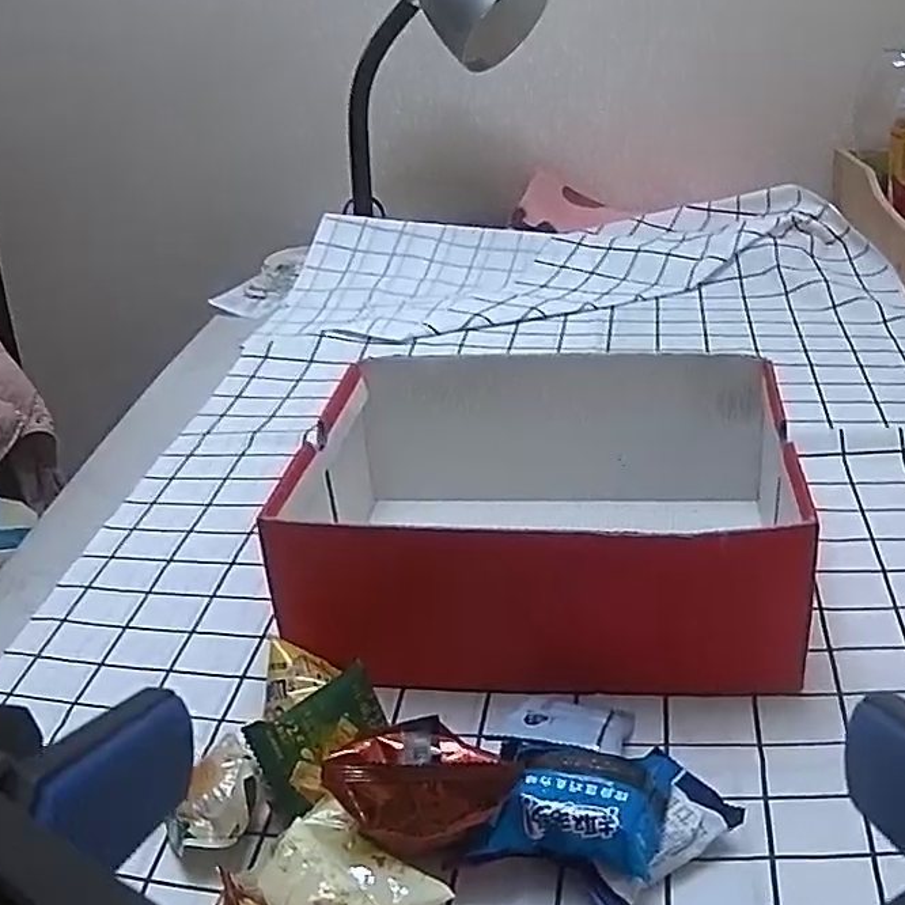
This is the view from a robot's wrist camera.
<question>The shiny red-brown packet seen at (412, 786): how wide?</question>
<answer>6.5 cm</answer>
<question>Which one is less deep in the scene, the shiny red-brown packet seen at (412, 786) or the grey desk lamp?</question>
<answer>The shiny red-brown packet</answer>
<question>Which is closest to the camera between the blue packet seen at (579, 805) and the red box?</question>
<answer>The blue packet</answer>
